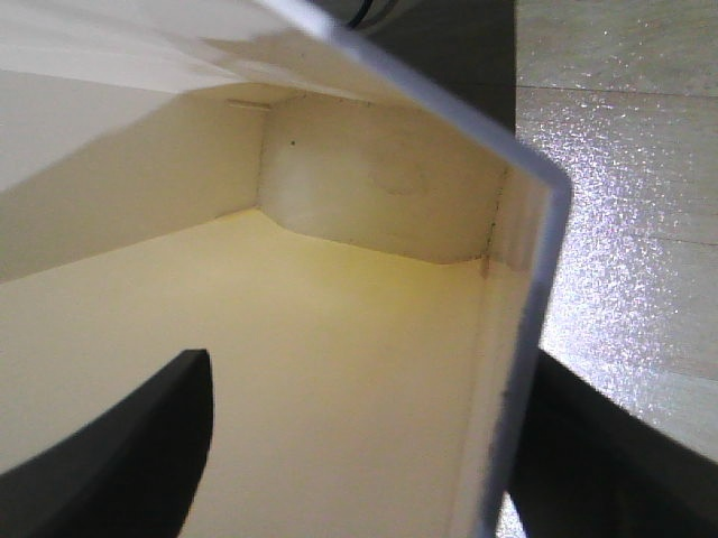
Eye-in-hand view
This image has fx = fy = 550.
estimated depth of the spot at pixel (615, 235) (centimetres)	54.4
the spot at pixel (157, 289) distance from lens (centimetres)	37.1
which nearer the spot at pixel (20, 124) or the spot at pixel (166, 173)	spot at pixel (20, 124)
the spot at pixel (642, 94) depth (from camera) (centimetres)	53.5
